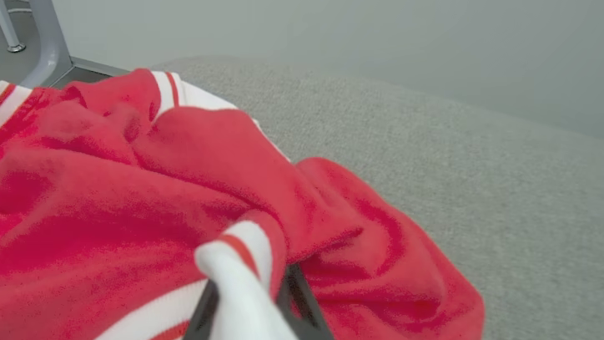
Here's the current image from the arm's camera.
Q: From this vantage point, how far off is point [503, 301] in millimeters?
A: Approximately 166 mm.
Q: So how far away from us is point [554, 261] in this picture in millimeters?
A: Approximately 183 mm.
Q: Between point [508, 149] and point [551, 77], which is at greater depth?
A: Point [551, 77].
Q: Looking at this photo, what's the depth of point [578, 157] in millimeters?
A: Approximately 238 mm.
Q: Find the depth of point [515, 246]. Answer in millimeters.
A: Approximately 186 mm.
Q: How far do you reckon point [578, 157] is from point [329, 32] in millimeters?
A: Approximately 447 mm.
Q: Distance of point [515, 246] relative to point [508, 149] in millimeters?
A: Approximately 67 mm.
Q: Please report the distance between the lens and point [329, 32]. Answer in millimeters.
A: Approximately 626 mm.
